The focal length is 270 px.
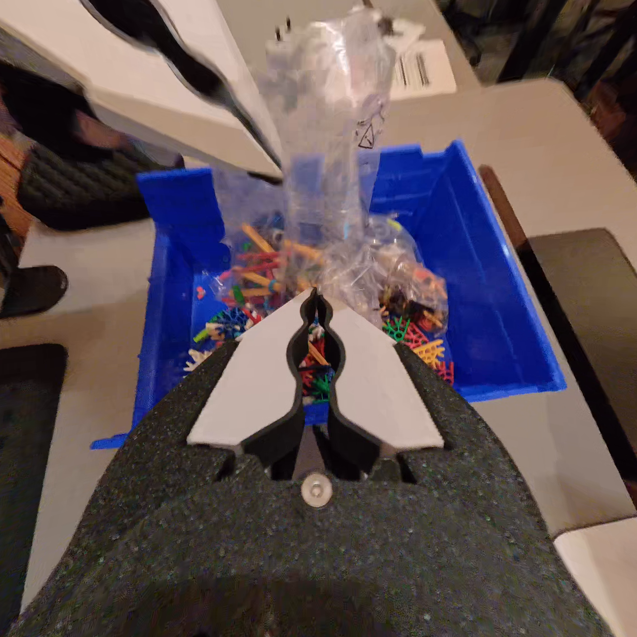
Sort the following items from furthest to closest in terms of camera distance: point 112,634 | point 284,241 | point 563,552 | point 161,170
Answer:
point 161,170
point 563,552
point 284,241
point 112,634

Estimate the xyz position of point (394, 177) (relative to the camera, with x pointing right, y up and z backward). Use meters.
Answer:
(0.071, 0.132, -0.251)

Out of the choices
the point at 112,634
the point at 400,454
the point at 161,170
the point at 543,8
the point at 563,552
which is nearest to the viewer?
the point at 112,634

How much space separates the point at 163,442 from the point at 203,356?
219 millimetres

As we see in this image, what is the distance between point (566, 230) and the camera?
12.44 inches

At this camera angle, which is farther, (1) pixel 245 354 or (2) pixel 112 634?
(1) pixel 245 354

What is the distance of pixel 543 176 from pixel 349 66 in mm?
392

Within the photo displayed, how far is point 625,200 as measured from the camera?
0.327m

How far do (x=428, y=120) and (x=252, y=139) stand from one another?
16.12 inches

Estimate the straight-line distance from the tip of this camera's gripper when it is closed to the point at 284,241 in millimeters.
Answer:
35

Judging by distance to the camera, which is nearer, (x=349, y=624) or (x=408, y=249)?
(x=349, y=624)

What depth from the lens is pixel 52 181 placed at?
1.068 ft

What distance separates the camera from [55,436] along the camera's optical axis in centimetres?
25.7

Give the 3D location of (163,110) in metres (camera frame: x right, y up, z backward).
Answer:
(-0.053, 0.070, -0.091)

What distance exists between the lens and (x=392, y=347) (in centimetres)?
9.3

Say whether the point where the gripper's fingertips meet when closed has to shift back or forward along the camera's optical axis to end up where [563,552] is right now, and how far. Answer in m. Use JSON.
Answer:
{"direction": "forward", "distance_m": 0.055}

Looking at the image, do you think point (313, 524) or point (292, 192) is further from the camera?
point (292, 192)

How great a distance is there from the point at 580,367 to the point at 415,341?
17.0 centimetres

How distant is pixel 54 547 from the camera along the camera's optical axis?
0.225 metres

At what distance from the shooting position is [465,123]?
0.388 metres

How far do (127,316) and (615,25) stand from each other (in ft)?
11.916

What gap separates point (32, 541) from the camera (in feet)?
0.740

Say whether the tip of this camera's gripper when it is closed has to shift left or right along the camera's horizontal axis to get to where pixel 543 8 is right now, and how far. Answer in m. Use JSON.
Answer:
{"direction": "right", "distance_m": 0.436}

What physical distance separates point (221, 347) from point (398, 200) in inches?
9.96

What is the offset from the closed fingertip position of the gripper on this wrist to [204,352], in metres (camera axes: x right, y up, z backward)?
(-0.119, -0.050, -0.125)

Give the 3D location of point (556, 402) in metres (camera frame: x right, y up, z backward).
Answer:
(0.222, -0.078, -0.249)

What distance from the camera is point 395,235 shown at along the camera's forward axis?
26.1cm
